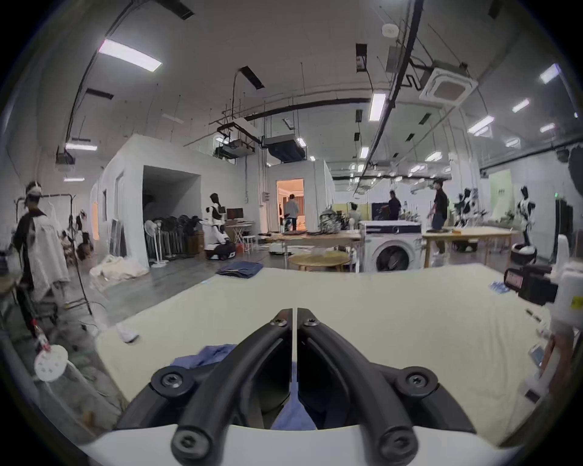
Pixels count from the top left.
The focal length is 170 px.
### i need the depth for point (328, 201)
276.0 in.

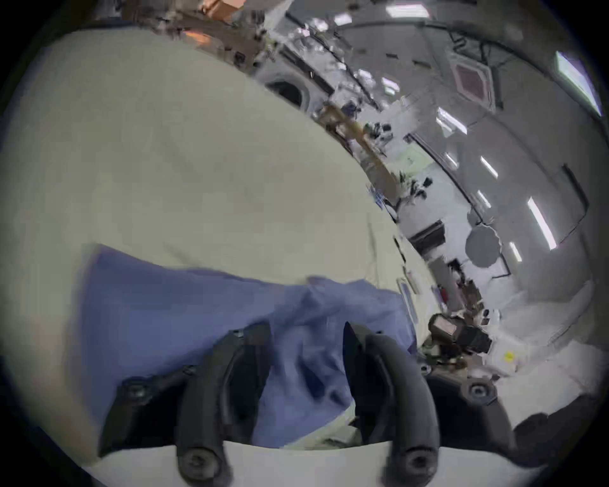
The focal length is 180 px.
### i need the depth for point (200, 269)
5.4 in.

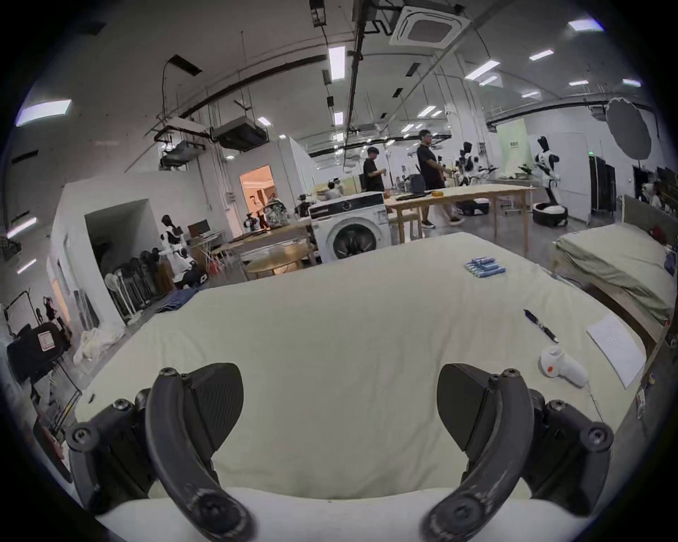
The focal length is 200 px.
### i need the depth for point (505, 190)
54.7 in.

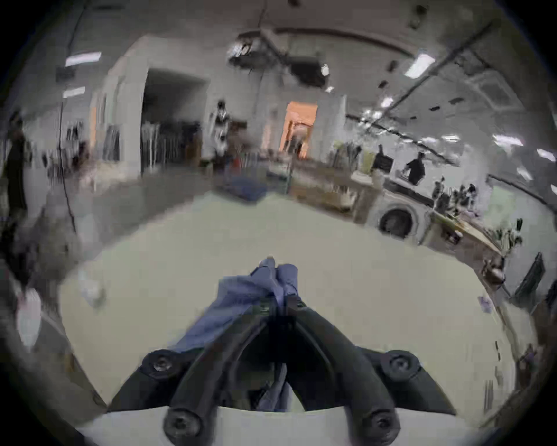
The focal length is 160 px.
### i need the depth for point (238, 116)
190.8 in.

